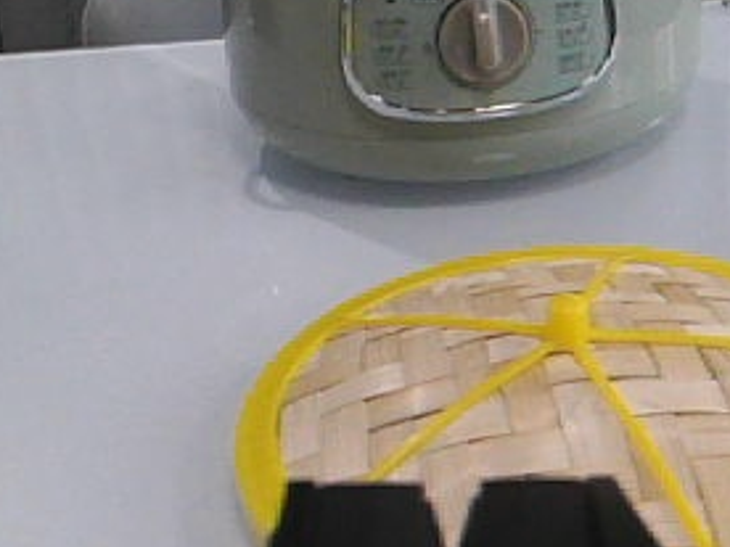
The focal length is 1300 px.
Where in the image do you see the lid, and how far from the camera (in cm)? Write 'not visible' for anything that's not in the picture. x=585, y=413, 39 centimeters
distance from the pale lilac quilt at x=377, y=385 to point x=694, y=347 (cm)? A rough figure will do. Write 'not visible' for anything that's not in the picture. not visible
